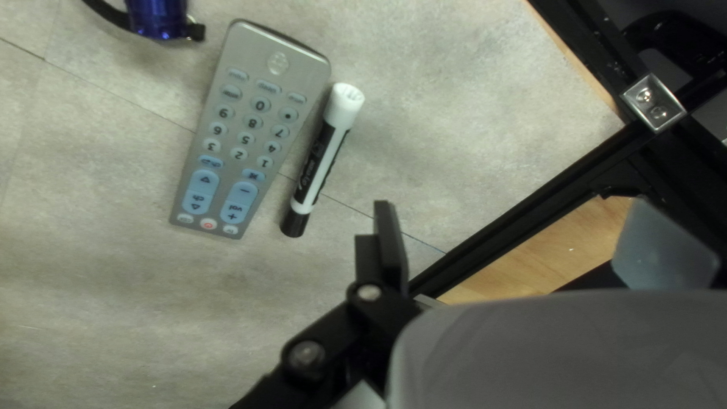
Between the long grey remote @ (x=271, y=74) and the marker @ (x=347, y=98), how far is it?
a. 2.2 cm
b. 4.3 cm
b. 4.3 cm

Am I right that the long grey remote is wider than 2 cm?
a. Yes
b. No
a. Yes

